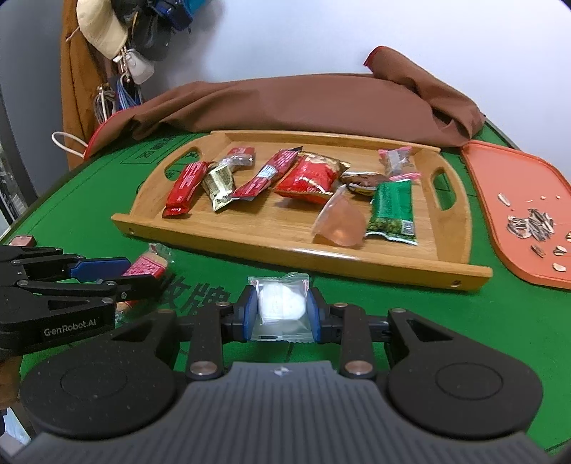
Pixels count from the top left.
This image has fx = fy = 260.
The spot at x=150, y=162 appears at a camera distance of 45cm.
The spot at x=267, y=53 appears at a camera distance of 87cm.
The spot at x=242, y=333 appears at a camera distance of 10cm.
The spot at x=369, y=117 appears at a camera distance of 44cm.
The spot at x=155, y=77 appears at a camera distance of 106cm.
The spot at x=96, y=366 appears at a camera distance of 5cm.
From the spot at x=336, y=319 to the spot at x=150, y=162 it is 47cm.
